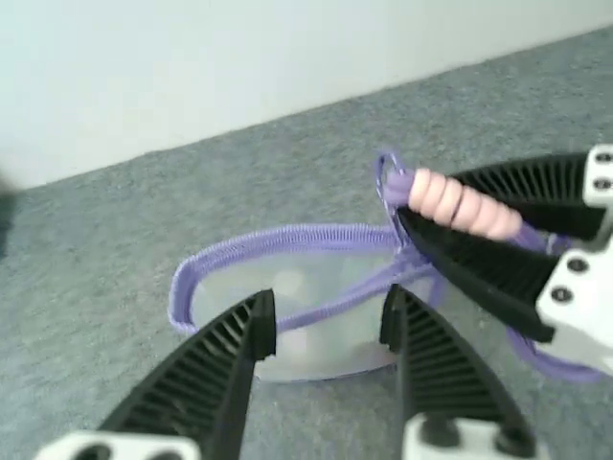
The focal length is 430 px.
(1) Depth-wise, point <343, 60> or point <38, 354>: which comes first? Reply in plain English.
Solution: Point <38, 354>.
(2) From this vantage point, how far off is point <84, 413>, in millimetres? A rough figure will do. Reply in plain English.
Solution: Estimated at 316 mm.
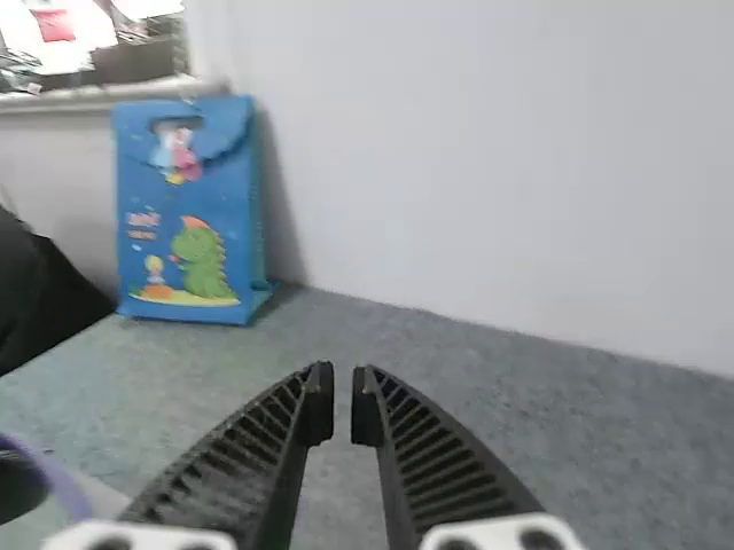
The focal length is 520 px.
(3) Depth-wise, point <229, 63> or point <715, 53>: which comes first? Reply in plain English.
Solution: Point <715, 53>.
(4) From this vantage point, how far off is point <387, 281>, in millimetres? A rough figure will do. Reply in plain English.
Solution: Estimated at 581 mm.
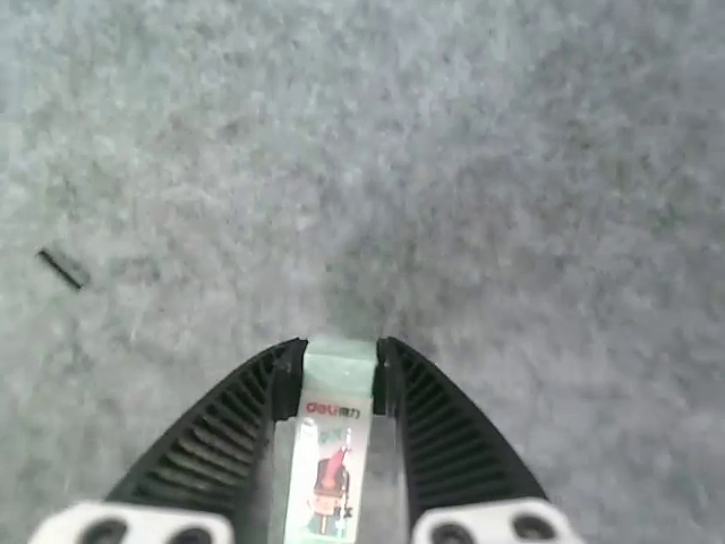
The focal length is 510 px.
(5) From this vantage point, how far off is point <216, 413>, in millimetres? A rough figure will do. Reply in plain English.
Solution: Estimated at 101 mm.
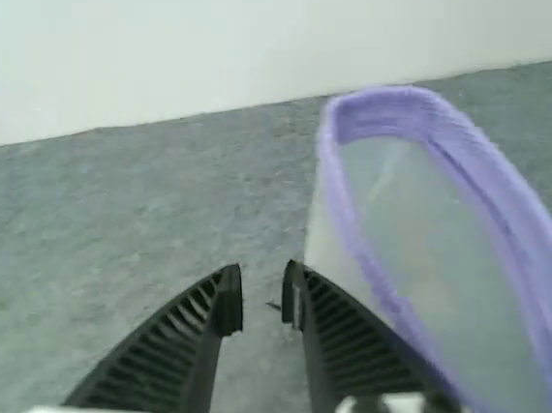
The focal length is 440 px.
(6) From this vantage point, how far off is point <532, 138>, in millimetres? A rough figure will do. Reply in plain English.
Solution: Estimated at 362 mm.
